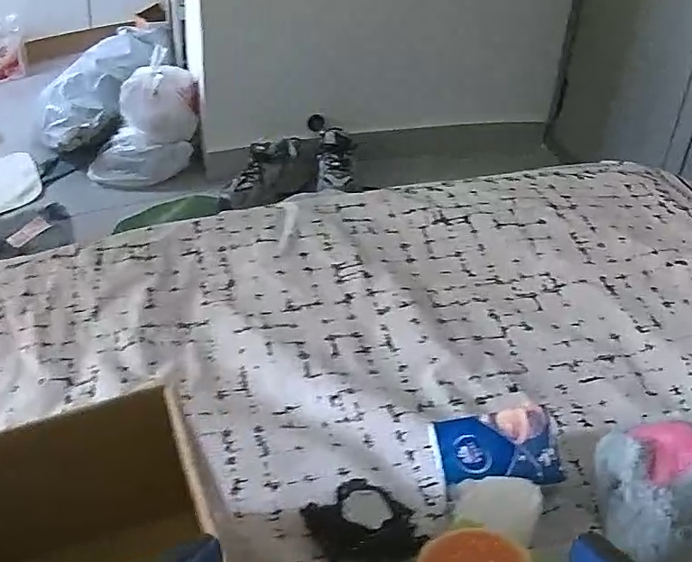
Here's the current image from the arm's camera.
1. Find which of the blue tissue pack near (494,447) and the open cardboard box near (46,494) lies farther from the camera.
The blue tissue pack lies farther out.
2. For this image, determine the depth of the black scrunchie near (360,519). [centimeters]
34.1 cm.
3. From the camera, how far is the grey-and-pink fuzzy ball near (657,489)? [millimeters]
It's about 303 mm away.
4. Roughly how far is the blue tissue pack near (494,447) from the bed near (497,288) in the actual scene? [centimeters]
approx 19.5 cm
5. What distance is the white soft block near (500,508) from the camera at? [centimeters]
Approximately 33.1 cm.
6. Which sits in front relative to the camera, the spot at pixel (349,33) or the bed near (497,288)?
the bed near (497,288)
